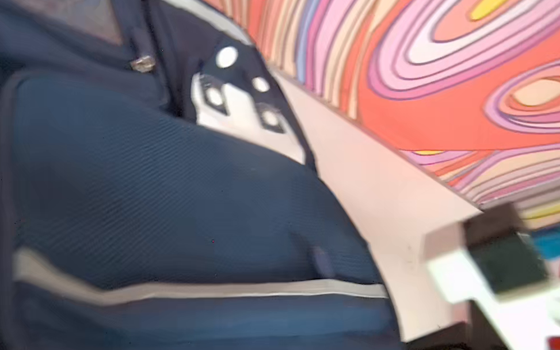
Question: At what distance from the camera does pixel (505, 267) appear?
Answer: 20.9 cm.

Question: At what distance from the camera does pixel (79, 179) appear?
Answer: 14.5 cm.

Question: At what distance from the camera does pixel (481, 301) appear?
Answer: 21.7 cm.

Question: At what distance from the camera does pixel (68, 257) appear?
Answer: 12.3 cm.

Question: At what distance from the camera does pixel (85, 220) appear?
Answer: 13.7 cm.

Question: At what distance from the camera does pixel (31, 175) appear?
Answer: 13.1 cm.

